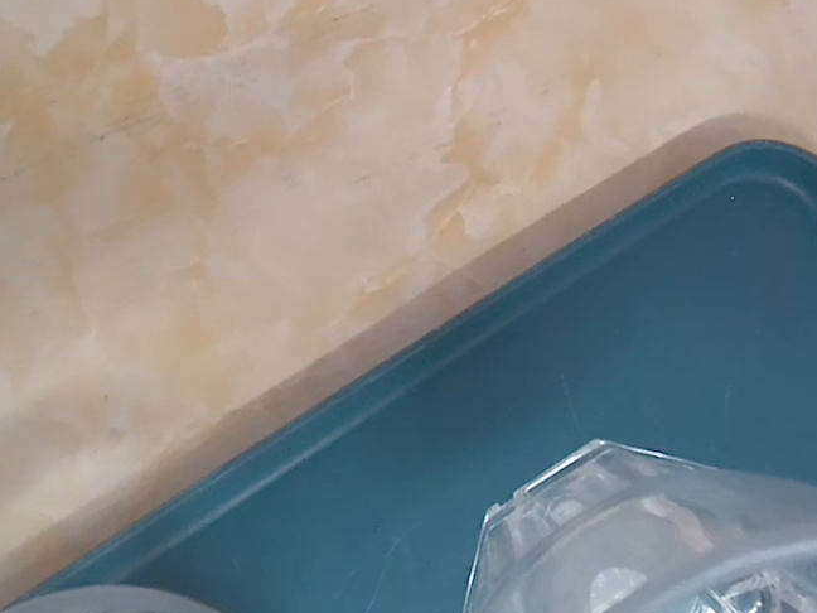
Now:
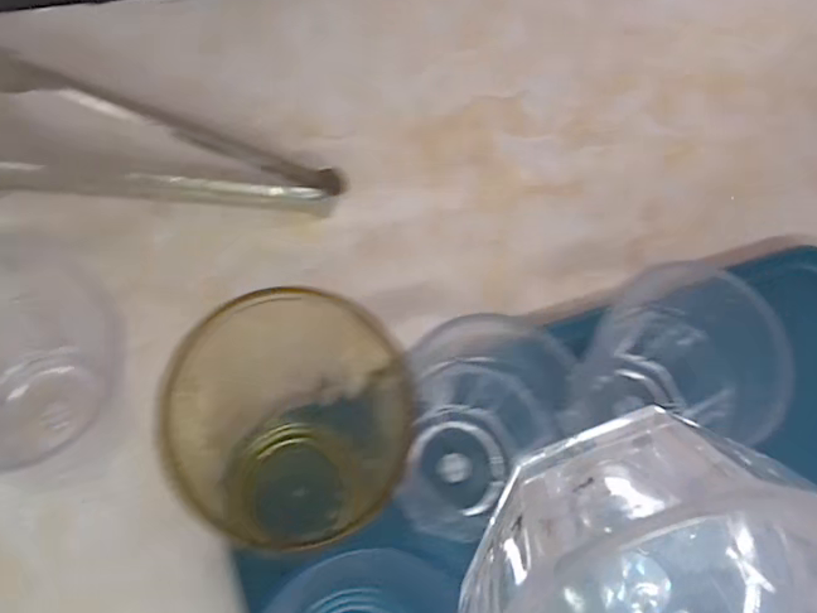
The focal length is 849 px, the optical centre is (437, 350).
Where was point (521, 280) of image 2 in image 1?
[245, 334]
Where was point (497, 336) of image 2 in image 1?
[214, 454]
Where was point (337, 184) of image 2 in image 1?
out of view
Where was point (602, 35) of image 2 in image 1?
out of view
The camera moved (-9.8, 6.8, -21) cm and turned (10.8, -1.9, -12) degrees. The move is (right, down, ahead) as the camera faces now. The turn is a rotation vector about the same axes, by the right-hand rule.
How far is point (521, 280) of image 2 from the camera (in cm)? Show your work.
Match in image 1: (245, 334)
Lens distortion: small
Corrected for the turn = (245, 334) rotated by (-10.8, 1.9, 12) degrees = (263, 457)
Shift in x = 263 - 521 = -258 px
Pixels from centre = 263 - 437 = -174 px
Depth = (focal length · move right - pixels from centre · move ahead) / shift = (849 · (-9.8) - (-174) · (-21)) / (-258) = (-8320.2 - 3654) / (-258) = -11974.2 / (-258) = 46.4 cm
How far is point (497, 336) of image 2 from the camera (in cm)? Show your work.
Match in image 1: (214, 454)
Lens distortion: small
Corrected for the turn = (214, 454) rotated by (-10.8, 1.9, 12) degrees = (202, 571)
Shift in x = 202 - 497 = -295 px
Pixels from centre = 202 - 437 = -235 px
Depth = (focal length · move right - pixels from centre · move ahead) / shift = (849 · (-9.8) - (-235) · (-21)) / (-295) = (-8320.2 - 4935) / (-295) = -13255.2 / (-295) = 44.9 cm
